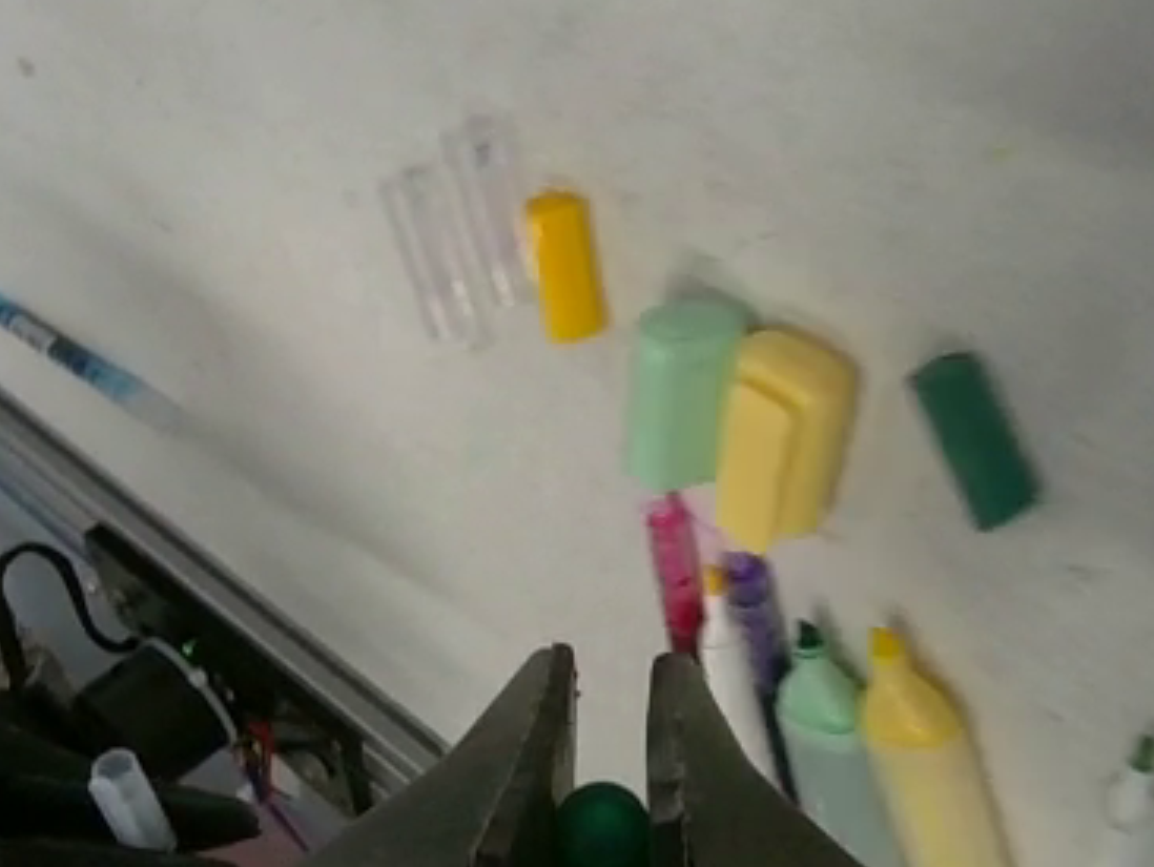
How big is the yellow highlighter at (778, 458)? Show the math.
Actual size ~ 4.6 cm
Edges: (757, 553), (806, 334)
Size in the image = sqrt((806 - 757)**2 + (553 - 334)**2) = 224 px
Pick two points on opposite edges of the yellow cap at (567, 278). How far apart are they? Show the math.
Actual size ~ 3.1 cm
Edges: (553, 194), (579, 340)
Size in the image = sqrt((579 - 553)**2 + (340 - 194)**2) = 148 px
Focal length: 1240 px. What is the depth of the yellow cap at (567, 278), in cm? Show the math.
Depth = focal length * actual size / size in the image = 1240 * 3.1 / 148 = 26.0 cm
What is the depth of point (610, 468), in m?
0.30
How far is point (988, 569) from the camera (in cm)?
23.9
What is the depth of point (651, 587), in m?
0.32
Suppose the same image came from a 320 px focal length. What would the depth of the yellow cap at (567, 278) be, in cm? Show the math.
Depth = focal length * actual size / size in the image = 320 * 3.1 / 148 = 6.7 cm
